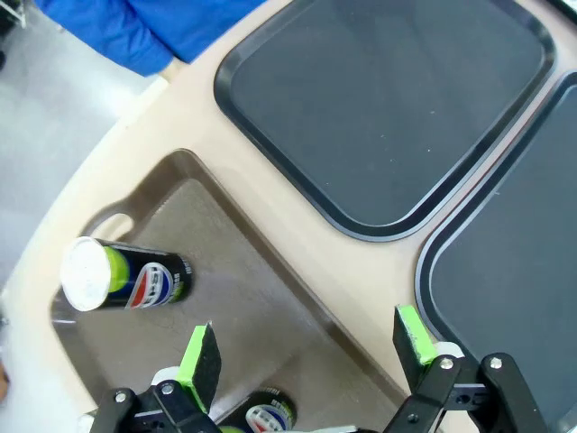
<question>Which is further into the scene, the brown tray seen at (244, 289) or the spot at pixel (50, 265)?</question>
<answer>spot at pixel (50, 265)</answer>
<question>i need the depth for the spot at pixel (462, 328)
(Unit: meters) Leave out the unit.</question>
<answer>0.240</answer>
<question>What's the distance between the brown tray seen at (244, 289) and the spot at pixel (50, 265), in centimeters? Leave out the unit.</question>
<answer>29.3</answer>
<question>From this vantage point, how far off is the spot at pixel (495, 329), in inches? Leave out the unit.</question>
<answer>9.2</answer>
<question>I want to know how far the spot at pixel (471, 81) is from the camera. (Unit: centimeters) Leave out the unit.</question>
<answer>26.3</answer>
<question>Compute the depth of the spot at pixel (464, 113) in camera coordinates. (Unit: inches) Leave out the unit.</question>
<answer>10.3</answer>
